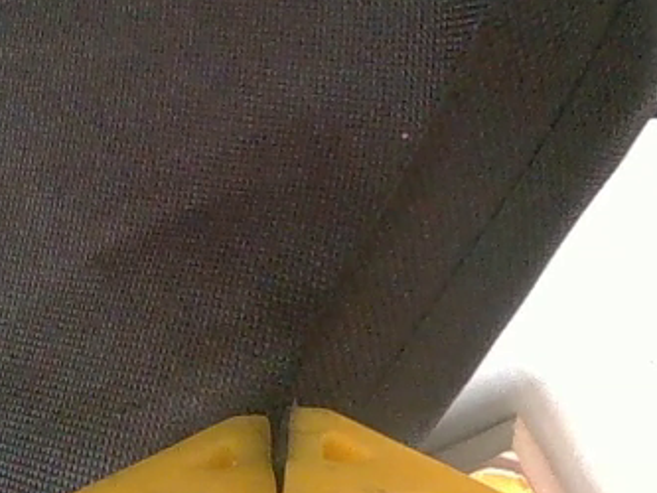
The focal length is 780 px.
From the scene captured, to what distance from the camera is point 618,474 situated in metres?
0.196

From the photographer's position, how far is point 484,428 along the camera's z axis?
0.204 metres

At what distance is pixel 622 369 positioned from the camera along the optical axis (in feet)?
0.633

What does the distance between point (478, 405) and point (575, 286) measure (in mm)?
38

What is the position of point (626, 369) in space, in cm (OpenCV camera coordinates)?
(7.0, 2.9, 19.3)

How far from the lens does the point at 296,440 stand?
0.083 metres

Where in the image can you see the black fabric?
(127, 83)

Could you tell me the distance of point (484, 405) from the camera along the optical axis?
0.666 feet

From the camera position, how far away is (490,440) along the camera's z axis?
0.200 m

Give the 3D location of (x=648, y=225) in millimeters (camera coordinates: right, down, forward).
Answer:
(74, -5, 187)

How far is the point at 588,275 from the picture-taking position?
19.2 cm

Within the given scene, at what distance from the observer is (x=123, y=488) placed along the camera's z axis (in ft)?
0.241

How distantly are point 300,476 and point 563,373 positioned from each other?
134 mm
